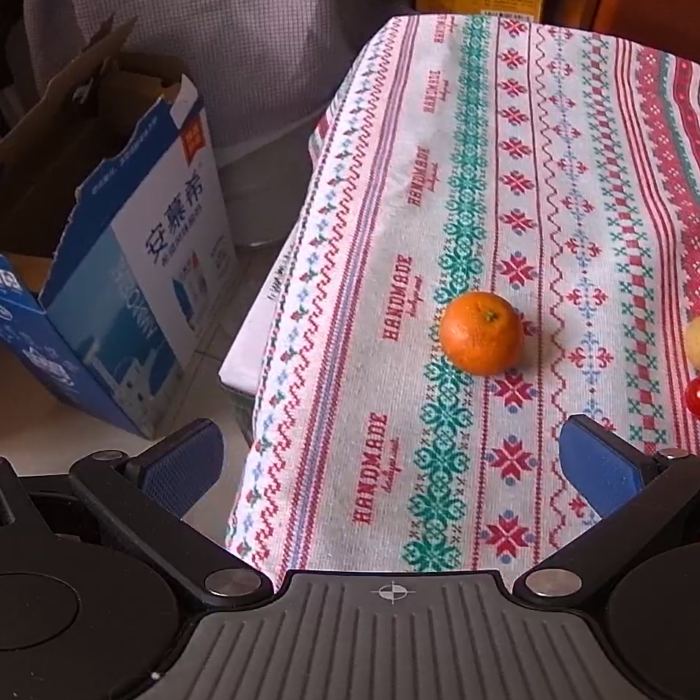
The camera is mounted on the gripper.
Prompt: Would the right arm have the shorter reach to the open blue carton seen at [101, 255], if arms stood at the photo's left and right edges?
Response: No.

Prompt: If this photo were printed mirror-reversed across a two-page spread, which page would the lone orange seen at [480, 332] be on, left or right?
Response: Left.

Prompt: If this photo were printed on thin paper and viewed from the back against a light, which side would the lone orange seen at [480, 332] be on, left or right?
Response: Left.

